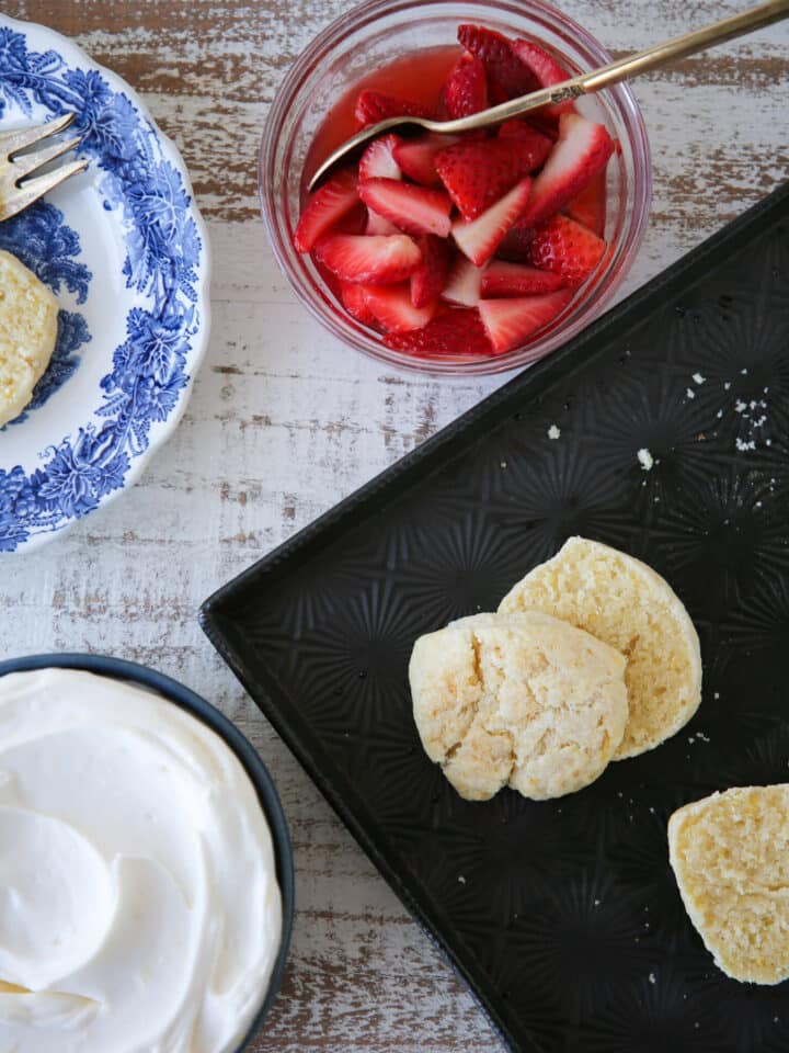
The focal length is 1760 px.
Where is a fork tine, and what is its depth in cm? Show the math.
Position in the image: (43, 157)
Edges: (15, 170), (81, 138)
Size in pixels = sqrt((81 - 15)**2 + (170 - 138)**2) = 73 px
Physical size ~ 2.3 cm
Depth = focal length * physical size / size in pixels = 1760 * 2.3 / 73 = 55.5 cm
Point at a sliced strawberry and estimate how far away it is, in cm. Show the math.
Position in the image: (569, 166)
Edges: (529, 225), (596, 124)
Size in pixels = sqrt((596 - 529)**2 + (225 - 124)**2) = 121 px
Physical size ~ 3.7 cm
Depth = focal length * physical size / size in pixels = 1760 * 3.7 / 121 = 53.8 cm
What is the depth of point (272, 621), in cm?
55.0
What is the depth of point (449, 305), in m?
0.55
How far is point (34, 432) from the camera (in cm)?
56.4
